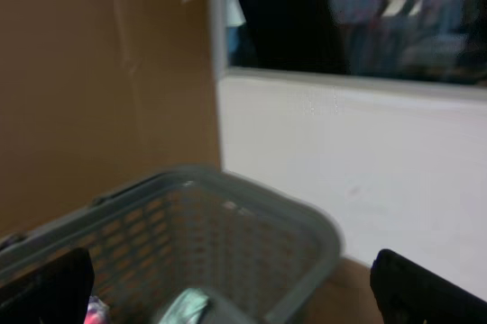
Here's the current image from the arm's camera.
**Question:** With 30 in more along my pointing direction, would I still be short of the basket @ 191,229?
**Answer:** Nope.

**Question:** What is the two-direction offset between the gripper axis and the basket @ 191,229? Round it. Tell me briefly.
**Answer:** Move 3 in to the left and 10 in down.

